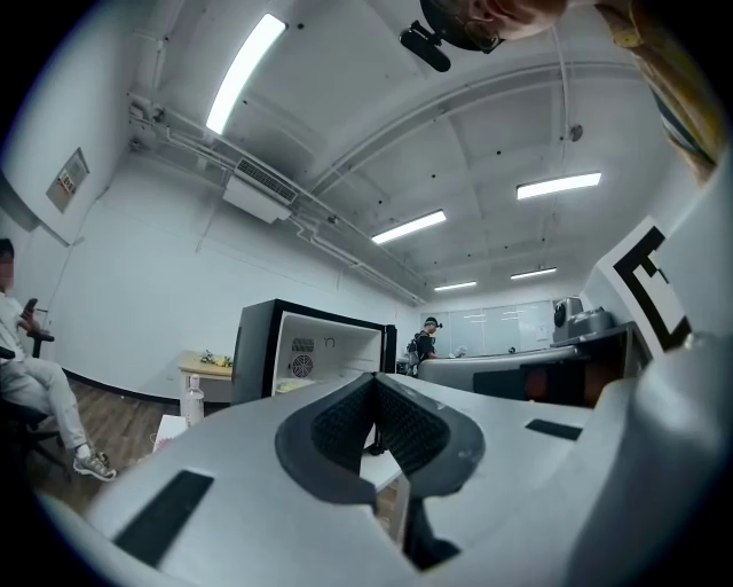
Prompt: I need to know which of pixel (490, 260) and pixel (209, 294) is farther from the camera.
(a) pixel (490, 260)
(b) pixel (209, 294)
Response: (a)

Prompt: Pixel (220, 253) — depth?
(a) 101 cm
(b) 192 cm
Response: (b)

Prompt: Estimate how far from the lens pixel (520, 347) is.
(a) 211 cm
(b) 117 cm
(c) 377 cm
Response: (c)

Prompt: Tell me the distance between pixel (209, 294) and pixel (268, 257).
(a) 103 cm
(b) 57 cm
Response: (a)

